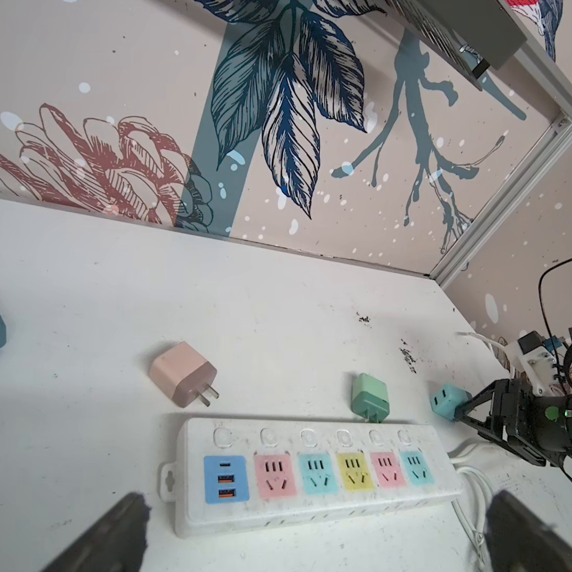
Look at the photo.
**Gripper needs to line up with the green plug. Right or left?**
right

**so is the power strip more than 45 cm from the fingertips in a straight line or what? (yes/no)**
no

